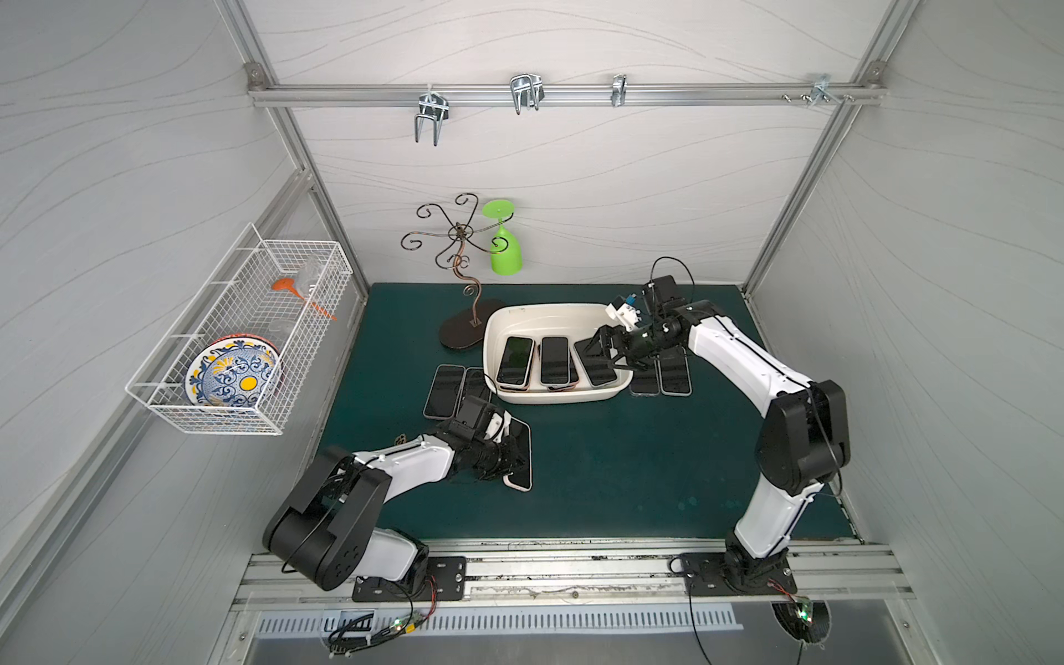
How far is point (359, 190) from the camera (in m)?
1.005
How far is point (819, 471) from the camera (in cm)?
50.0
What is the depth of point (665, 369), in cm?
105.1
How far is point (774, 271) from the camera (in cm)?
117.5
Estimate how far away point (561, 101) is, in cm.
81.4
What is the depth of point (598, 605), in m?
0.727
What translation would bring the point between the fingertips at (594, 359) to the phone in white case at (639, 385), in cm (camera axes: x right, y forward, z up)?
13.0, 14.0, -7.5
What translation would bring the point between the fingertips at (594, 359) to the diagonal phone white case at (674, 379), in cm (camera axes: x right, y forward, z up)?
21.6, 13.6, -6.1
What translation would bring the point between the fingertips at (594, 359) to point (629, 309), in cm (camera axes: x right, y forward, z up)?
6.7, -3.4, 10.7
